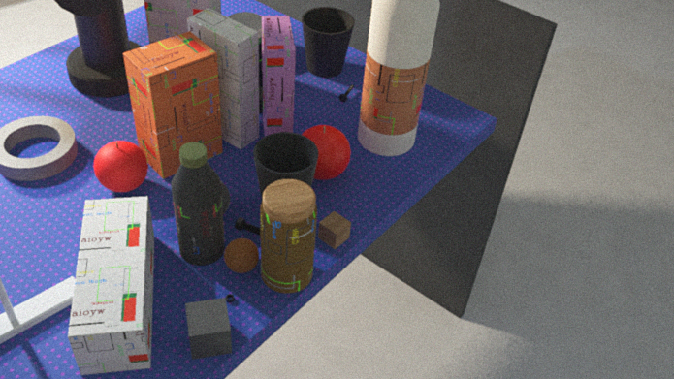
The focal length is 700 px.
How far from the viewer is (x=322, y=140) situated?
0.95 metres

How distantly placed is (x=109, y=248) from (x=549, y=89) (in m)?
1.87

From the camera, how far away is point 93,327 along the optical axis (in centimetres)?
71.1

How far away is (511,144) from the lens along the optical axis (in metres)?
1.27

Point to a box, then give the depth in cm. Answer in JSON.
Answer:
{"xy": [277, 74], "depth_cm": 93.4}

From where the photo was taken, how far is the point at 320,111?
1.12 meters

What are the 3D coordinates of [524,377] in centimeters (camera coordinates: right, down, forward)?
(40.7, 40.9, 152.5)

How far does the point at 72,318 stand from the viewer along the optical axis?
716 mm

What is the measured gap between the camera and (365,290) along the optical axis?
65.69 inches

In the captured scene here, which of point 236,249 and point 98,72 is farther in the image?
point 98,72

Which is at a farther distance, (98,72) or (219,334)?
(98,72)

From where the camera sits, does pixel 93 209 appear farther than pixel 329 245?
No

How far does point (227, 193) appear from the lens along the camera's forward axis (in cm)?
90.9

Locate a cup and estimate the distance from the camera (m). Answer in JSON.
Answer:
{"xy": [326, 46], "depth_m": 1.132}

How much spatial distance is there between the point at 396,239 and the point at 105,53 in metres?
0.81

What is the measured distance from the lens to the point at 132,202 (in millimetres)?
843

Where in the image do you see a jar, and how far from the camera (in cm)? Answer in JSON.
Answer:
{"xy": [288, 236], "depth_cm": 77.2}

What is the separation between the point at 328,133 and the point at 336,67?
0.810ft

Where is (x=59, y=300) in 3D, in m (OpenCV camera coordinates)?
(-0.320, 0.128, 0.804)

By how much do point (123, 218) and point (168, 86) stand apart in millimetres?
182
